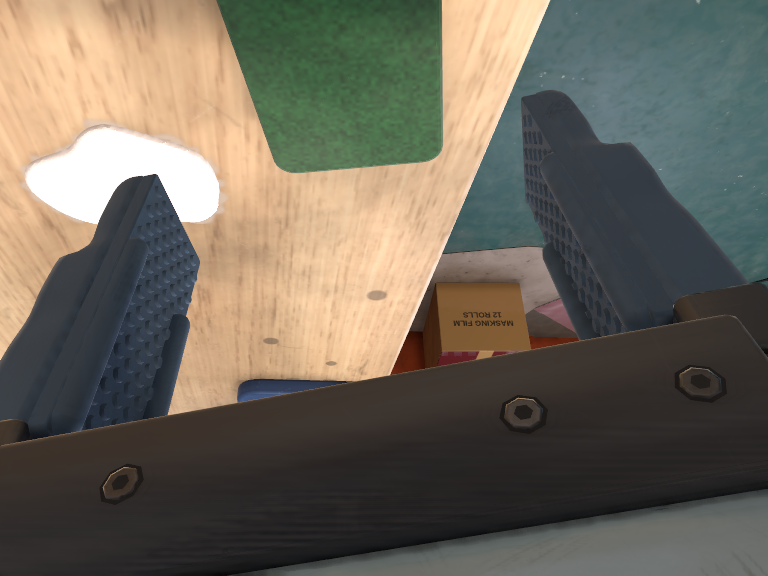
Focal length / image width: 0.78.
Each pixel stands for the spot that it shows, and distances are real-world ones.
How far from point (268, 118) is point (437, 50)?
2.48 inches

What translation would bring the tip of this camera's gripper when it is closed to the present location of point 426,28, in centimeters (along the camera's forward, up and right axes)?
(3.2, 5.3, 2.2)

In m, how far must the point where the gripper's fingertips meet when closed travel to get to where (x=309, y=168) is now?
0.09

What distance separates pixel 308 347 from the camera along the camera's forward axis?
448 mm

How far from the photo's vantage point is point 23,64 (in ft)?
0.74

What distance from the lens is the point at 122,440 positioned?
0.228 ft

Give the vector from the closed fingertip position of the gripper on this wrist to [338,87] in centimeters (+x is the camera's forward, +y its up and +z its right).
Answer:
(5.0, 4.1, -0.6)

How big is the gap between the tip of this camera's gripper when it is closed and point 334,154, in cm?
8.2

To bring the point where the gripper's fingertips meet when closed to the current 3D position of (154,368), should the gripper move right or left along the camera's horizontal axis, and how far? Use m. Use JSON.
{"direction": "left", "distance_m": 0.038}

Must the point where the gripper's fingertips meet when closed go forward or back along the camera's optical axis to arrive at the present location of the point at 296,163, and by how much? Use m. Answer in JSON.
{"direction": "forward", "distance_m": 0.081}

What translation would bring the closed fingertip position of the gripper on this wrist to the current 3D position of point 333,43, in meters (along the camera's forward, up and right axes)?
(0.035, 0.050, -0.007)

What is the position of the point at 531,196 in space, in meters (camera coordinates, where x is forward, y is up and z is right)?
(0.146, 0.022, 0.036)

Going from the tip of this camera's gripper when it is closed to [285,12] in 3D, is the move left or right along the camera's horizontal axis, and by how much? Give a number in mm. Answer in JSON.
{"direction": "left", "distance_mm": 20}

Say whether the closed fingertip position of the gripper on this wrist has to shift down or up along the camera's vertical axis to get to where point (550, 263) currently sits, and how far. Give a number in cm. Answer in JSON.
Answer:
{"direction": "down", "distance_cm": 2.0}

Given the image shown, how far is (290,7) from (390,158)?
71 mm

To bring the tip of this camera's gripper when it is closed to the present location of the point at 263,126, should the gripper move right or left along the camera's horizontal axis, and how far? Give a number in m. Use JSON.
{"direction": "left", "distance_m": 0.034}

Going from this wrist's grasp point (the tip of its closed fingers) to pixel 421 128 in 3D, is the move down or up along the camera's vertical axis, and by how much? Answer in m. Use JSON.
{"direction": "up", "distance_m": 0.032}

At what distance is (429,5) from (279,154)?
8.0cm

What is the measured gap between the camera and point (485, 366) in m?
0.07

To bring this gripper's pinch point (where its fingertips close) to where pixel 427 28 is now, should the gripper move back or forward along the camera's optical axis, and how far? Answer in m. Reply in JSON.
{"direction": "forward", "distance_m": 0.032}
